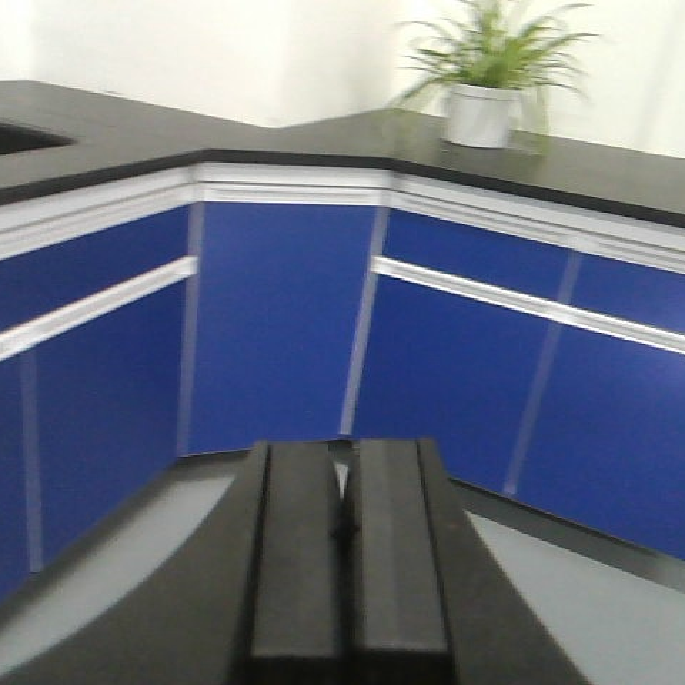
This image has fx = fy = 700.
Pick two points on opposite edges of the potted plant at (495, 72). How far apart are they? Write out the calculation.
Physical size ≈ 44.3 cm
Endpoints: (411, 66), (573, 79)
Size in pixels = √((573 − 411)² + (79 − 66)²) = 163 px
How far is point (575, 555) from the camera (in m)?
1.522
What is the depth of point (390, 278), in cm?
148.3
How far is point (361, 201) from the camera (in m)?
1.410
